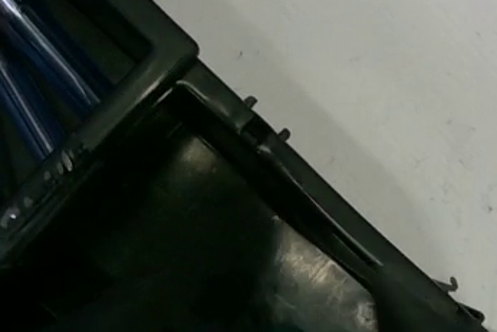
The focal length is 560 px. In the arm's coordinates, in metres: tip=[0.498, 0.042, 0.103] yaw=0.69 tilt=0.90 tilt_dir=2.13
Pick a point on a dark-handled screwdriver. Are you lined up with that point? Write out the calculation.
Dark-handled screwdriver: pixel (38, 125)
Where the gripper would land, going straight down: (242, 255)
Gap right in the picture ≈ -0.079 m
Gap up in the picture ≈ 0.051 m
Picture right, in the arm's axes = (cos(yaw), sin(yaw)) = (cos(0.69), sin(0.69)) = (0.771, 0.637)
Picture up, in the arm's axes = (-sin(yaw), cos(yaw)) = (-0.637, 0.771)
Move = gap right · picture right + gap up · picture up = -0.079 · (0.771, 0.637) + 0.051 · (-0.637, 0.771) = (-0.093, -0.011) m
Goal = tip + move = (0.498, 0.042) + (-0.093, -0.011) = (0.405, 0.031) m
Distance to move = √((-0.093)² + (-0.011)²) = 0.094 m
Lined up (within 0.02 m)? 0.094 ≥ 0.02, so no
